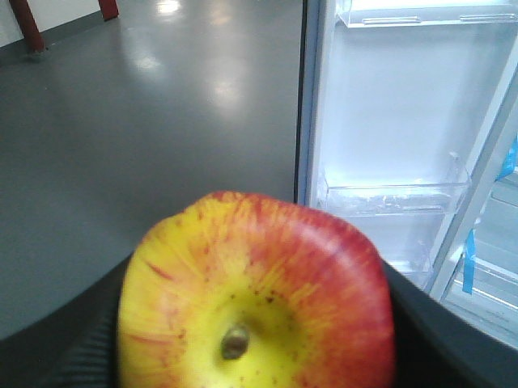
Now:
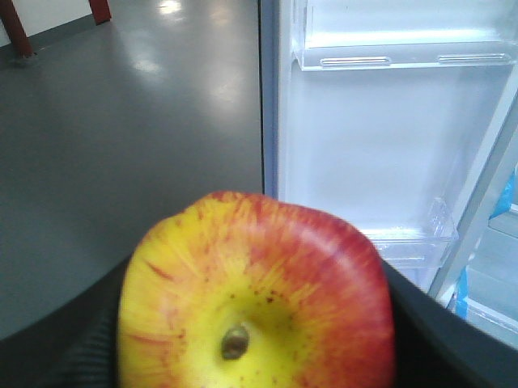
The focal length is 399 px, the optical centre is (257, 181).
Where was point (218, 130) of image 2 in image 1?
[229, 119]
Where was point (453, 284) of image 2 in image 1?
[461, 245]
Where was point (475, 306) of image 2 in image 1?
[482, 264]
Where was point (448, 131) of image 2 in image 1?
[464, 88]
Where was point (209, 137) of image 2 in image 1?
[220, 126]
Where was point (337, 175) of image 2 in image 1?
[365, 130]
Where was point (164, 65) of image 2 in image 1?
[171, 59]
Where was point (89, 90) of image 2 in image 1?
[100, 83]
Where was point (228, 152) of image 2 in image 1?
[239, 139]
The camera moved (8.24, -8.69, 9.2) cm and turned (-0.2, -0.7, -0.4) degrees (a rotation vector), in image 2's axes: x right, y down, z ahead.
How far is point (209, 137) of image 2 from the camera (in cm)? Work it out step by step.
Match in image 1: (220, 126)
Lens distortion: small
Corrected for the turn = (220, 126) rotated by (0.2, 0.7, 0.4) degrees = (225, 124)
Parallax in x = 225 - 209 = 16 px
Pixels from centre = 225 - 257 = -32 px
Depth = (focal length × move right - pixels from centre × move ahead) / parallax = (399 × 8.24 - (-32) × 9.2) / 16 = (3287.76 - (-294.4)) / 16 = 3582.16 / 16 = 223.9 cm
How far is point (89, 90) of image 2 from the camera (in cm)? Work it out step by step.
Match in image 1: (100, 83)
Lens distortion: small
Corrected for the turn = (100, 83) rotated by (0.2, 0.7, 0.4) degrees = (106, 81)
Parallax in x = 106 - 89 = 17 px
Pixels from centre = 106 - 257 = -151 px
Depth = (focal length × move right - pixels from centre × move ahead) / parallax = (399 × 8.24 - (-151) × 9.2) / 17 = (3287.76 - (-1389.2)) / 17 = 4676.96 / 17 = 275.1 cm
